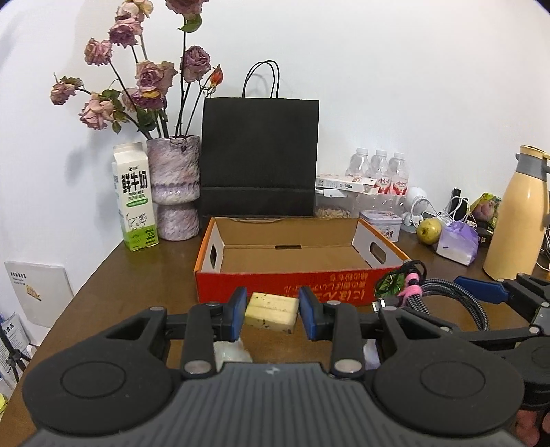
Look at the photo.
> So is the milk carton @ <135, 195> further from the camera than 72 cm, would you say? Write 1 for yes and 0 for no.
0
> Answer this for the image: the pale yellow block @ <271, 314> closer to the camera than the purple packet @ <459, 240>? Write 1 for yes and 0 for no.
1
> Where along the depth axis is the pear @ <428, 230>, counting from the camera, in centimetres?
58.1 cm
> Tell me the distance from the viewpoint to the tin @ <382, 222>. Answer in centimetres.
59.9 cm
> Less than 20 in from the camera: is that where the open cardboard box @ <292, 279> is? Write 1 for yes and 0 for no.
1
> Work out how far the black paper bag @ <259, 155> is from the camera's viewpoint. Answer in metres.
0.540 m
